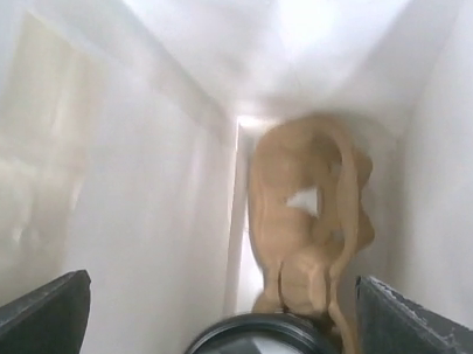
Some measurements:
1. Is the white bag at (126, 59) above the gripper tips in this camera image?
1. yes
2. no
1
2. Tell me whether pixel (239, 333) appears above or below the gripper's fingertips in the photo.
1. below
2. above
1
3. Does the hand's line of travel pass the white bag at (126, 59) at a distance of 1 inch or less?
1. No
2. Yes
1
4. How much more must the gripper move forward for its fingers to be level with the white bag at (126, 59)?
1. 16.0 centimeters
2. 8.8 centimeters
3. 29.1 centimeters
2
